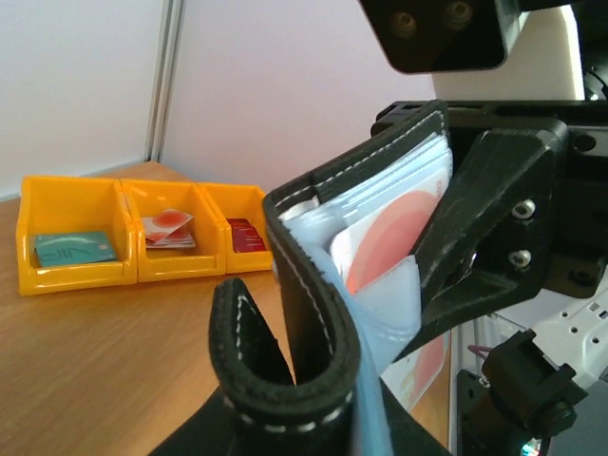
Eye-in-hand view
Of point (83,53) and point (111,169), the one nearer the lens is point (83,53).
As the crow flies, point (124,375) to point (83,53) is 0.521 m.
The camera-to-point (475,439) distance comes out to 0.435 m.
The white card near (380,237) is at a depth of 0.106 m.
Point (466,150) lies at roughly 0.130 m from the camera.
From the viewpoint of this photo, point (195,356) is 0.431 m away.
